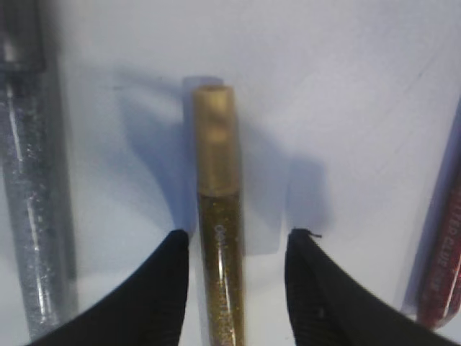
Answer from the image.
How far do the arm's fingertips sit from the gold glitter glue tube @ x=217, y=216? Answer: 1.9 centimeters
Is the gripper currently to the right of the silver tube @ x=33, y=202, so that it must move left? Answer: Yes
